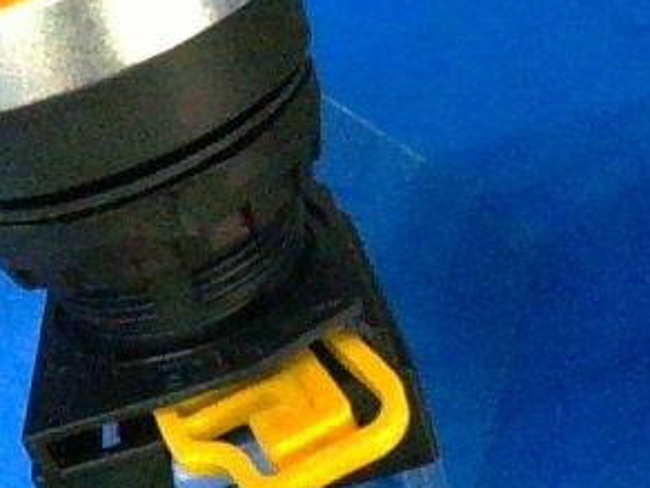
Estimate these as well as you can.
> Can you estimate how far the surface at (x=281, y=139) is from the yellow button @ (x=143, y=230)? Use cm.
1.3cm
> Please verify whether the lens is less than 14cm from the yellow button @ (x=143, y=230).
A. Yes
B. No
A. Yes
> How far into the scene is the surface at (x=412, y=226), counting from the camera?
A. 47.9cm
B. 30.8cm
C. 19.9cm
A. 47.9cm
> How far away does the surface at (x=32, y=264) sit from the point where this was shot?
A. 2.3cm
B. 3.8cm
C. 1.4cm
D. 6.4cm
D. 6.4cm
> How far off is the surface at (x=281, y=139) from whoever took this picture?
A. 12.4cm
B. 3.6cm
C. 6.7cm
C. 6.7cm
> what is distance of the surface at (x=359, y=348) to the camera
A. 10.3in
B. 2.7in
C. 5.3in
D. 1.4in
B. 2.7in
